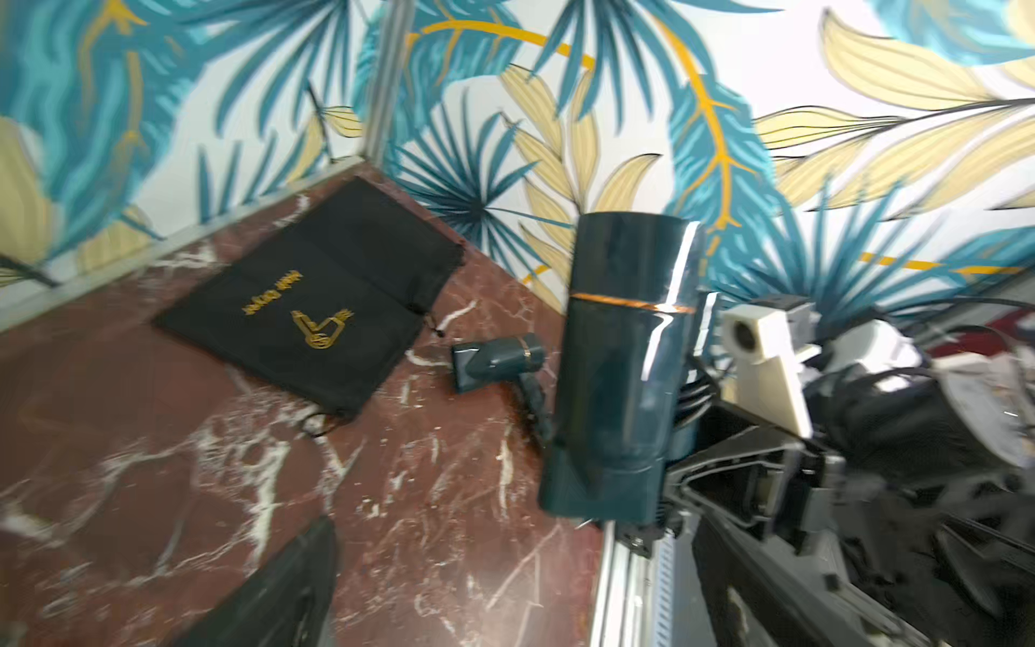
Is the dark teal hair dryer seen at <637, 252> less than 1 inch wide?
nope
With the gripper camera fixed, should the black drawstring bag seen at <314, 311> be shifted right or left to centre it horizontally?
right
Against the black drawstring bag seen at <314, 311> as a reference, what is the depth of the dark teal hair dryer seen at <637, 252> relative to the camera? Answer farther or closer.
closer
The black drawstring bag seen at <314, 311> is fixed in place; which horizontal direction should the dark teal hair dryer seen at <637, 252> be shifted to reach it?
left
